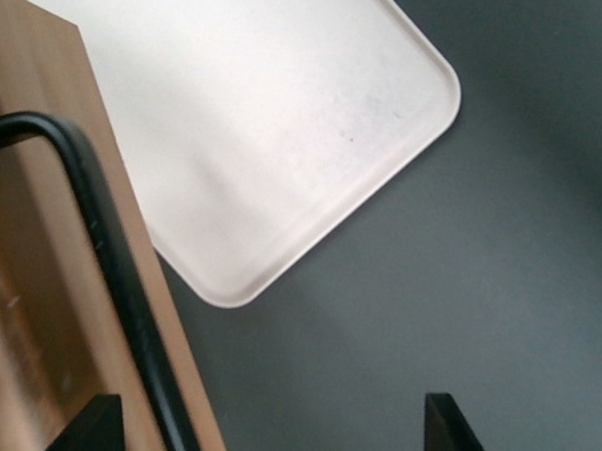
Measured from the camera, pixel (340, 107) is 40.4 cm away.
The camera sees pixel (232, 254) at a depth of 43.2 cm.
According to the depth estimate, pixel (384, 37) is 39.2 cm from the camera.
